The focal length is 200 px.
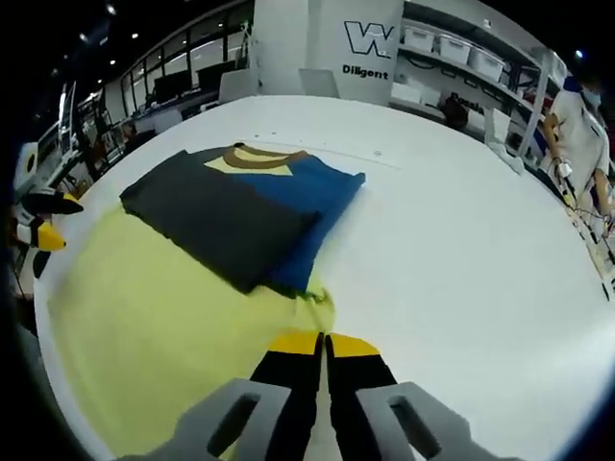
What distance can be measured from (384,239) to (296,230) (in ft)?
0.27

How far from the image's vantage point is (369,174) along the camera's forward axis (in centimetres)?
26.2

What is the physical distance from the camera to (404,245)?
0.18 m

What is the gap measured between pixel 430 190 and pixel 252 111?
0.57 metres

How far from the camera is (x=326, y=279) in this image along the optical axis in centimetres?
15.2

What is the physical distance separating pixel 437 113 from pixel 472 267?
1.89m

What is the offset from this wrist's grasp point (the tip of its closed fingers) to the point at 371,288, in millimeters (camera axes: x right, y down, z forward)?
(29, -19, 20)

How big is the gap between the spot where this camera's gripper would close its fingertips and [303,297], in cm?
2.8

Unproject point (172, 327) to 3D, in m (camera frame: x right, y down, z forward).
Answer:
(-0.108, 0.065, 0.110)

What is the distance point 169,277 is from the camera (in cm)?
13.8

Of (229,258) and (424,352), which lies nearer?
(424,352)

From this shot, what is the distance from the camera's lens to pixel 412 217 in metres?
0.21

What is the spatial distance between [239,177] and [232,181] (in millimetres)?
12

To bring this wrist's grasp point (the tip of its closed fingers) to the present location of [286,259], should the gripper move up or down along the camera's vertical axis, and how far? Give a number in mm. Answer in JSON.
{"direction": "up", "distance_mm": 41}

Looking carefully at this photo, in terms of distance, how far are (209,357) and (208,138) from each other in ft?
1.45

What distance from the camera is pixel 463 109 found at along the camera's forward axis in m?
1.21

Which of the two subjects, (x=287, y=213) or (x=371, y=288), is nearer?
(x=371, y=288)

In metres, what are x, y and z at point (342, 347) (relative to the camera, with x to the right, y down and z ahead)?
(0.012, 0.052, 0.089)

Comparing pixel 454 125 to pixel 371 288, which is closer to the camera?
pixel 371 288

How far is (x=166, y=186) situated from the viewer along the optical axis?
220mm

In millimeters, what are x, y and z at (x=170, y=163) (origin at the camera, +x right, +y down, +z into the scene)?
(-252, -130, 259)

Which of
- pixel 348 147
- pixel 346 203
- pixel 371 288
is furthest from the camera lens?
pixel 348 147

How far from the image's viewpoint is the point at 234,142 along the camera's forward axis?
33.5 centimetres

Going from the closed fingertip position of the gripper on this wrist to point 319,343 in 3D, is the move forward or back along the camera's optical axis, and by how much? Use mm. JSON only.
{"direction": "back", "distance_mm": 33}

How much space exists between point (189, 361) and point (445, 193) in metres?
0.34

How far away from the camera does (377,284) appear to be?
5.88 inches

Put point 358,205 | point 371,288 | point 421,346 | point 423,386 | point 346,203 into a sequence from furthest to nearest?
point 358,205
point 346,203
point 371,288
point 421,346
point 423,386
